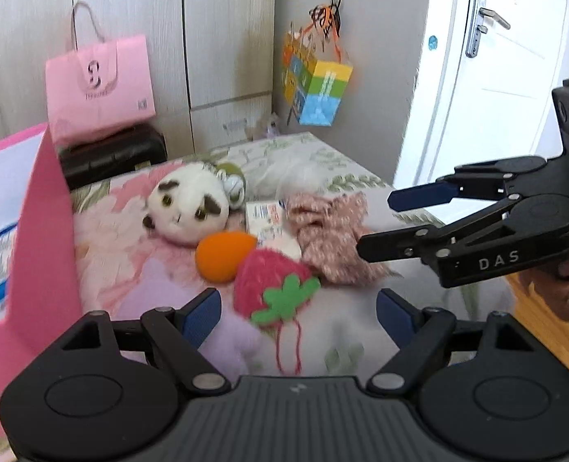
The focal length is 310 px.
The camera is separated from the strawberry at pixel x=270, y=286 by 8.2 inches.
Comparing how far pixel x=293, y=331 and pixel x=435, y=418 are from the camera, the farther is pixel x=293, y=331.
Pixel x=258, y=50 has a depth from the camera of 39.0 inches.
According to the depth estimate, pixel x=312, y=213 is 10.1 inches from the camera.
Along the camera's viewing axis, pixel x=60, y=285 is 6.9 inches out.
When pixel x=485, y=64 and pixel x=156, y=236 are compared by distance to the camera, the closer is pixel x=156, y=236.
